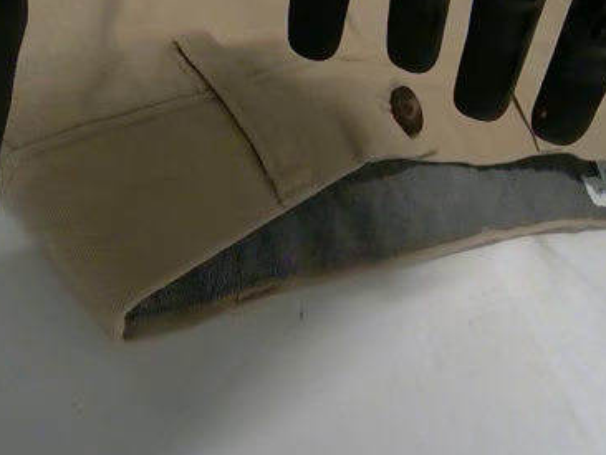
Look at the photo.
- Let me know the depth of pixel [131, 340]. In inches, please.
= 5.8
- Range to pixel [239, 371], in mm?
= 161
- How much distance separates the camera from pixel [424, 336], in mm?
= 206
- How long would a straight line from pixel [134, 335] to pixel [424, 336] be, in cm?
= 9.6
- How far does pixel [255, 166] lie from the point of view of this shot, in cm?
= 17.2
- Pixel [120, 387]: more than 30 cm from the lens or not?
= nope
